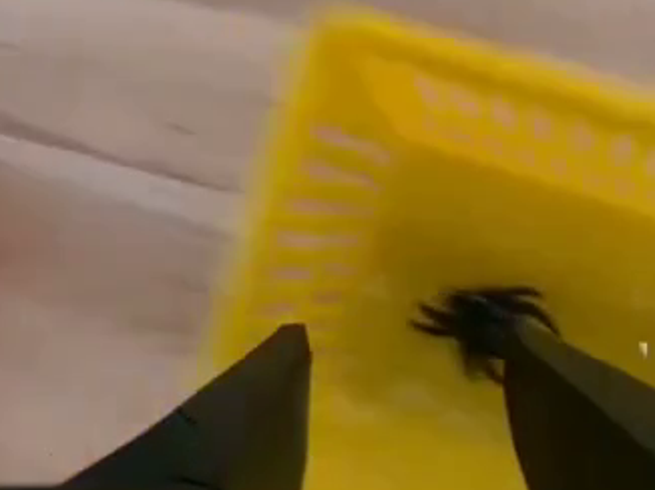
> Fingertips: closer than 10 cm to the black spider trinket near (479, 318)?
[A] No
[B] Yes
[B]
